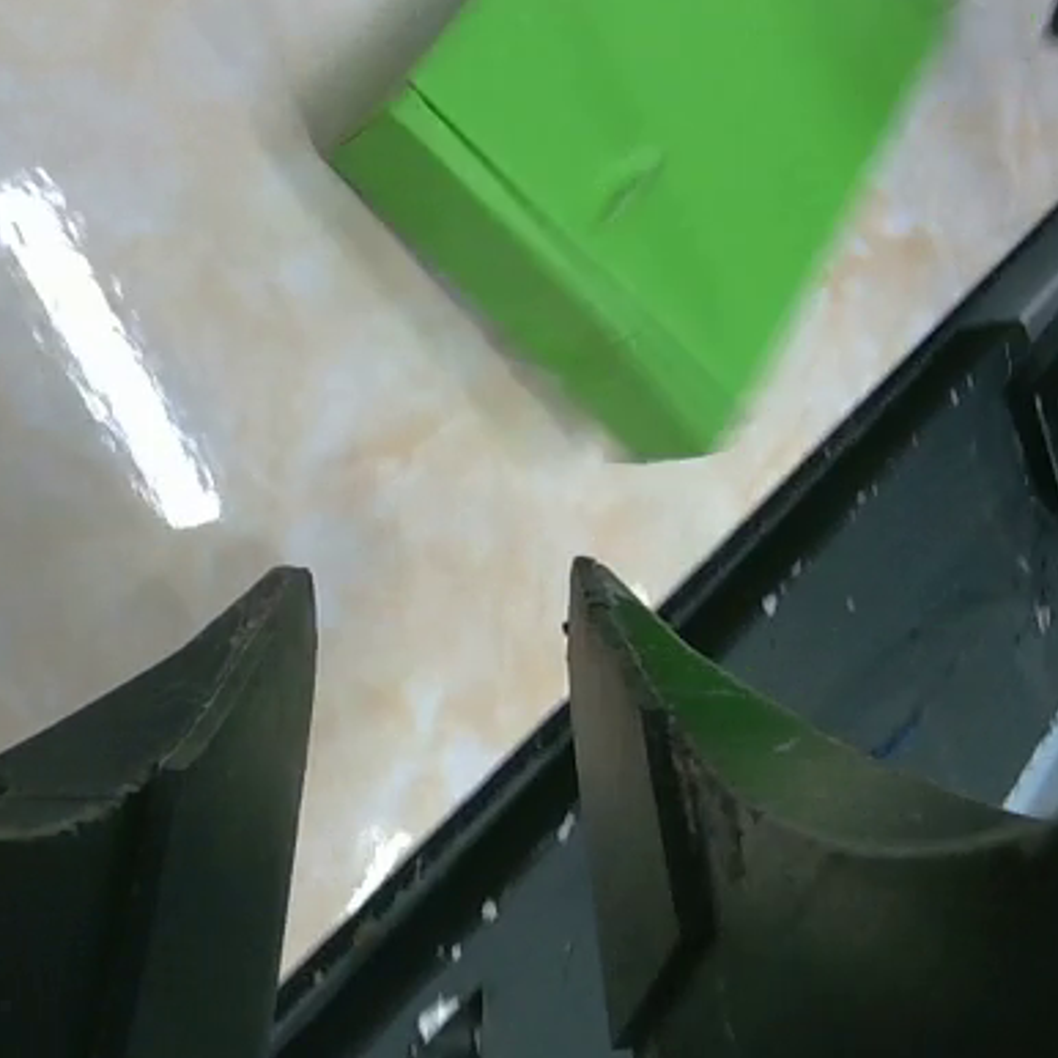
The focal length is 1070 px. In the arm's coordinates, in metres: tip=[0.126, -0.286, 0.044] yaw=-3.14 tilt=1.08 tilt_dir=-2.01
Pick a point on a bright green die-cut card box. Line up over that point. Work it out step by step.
Bright green die-cut card box: at (626, 152)
Going straight down, the gripper lands at: (307, 579)
Error right in the picture ≈ 0.041 m
Error up in the picture ≈ 0.071 m
Picture right, in the arm's axes = (cos(yaw), sin(yaw)) = (cos(-3.14), sin(-3.14)) = (-1.000, -0.002)
Picture up, in the arm's axes = (-sin(yaw), cos(yaw)) = (0.002, -1.000)
Move = error right × picture right + error up × picture up = 0.041 × (-1.000, -0.002) + 0.071 × (0.002, -1.000) = (-0.041, -0.071) m
Goal = tip + move = (0.126, -0.286) + (-0.041, -0.071) = (0.085, -0.357) m
Length of the move = √((-0.041)² + (-0.071)²) = 0.082 m
Lined up already (within 0.02 m)? 0.082 ≥ 0.02, so no
